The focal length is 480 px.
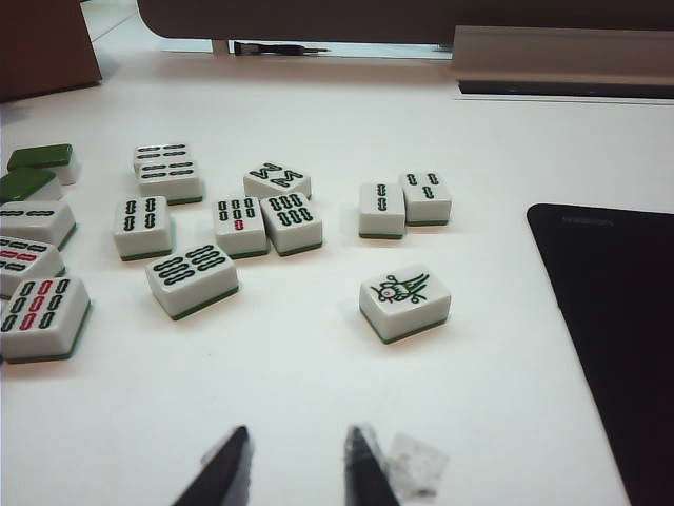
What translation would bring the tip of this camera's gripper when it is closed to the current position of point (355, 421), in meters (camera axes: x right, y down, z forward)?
(0.014, 0.041, 0.132)

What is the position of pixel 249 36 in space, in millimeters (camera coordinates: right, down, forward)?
(-135, -304, 670)

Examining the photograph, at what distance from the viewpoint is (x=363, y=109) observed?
539 mm

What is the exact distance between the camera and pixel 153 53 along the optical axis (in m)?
0.689

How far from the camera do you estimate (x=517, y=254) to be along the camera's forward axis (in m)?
0.333

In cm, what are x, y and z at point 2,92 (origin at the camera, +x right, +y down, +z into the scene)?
(-38.0, -17.9, 52.8)

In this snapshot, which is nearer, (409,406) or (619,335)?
(409,406)

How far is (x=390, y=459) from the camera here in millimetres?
213

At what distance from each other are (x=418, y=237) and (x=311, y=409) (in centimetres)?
16.0

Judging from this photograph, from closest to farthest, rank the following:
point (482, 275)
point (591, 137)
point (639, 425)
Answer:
point (639, 425) < point (482, 275) < point (591, 137)

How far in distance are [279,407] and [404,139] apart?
0.324 metres

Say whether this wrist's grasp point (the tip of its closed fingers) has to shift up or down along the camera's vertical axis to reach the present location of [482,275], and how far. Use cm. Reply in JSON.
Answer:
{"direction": "up", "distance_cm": 2.4}

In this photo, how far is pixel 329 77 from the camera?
0.622 metres

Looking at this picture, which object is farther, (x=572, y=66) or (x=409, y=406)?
(x=572, y=66)

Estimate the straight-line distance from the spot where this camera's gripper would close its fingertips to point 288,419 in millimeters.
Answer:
140

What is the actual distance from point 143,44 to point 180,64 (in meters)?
0.121

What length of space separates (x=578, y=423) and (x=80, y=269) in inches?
11.88

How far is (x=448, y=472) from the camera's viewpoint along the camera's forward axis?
0.209 metres

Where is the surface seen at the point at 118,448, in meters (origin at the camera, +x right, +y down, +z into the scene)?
(-0.101, 0.086, 0.214)

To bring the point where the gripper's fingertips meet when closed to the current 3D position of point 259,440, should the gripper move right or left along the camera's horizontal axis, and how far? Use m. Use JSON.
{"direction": "left", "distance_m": 0.030}

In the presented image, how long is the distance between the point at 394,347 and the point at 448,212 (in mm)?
131

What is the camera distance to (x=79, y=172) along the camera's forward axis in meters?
0.413

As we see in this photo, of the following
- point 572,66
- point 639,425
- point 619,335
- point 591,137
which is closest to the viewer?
point 639,425

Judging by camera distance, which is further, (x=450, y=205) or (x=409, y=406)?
(x=450, y=205)

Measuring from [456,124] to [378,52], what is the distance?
27.0cm

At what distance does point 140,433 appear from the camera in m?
0.220

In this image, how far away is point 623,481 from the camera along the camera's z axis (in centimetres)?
20.5
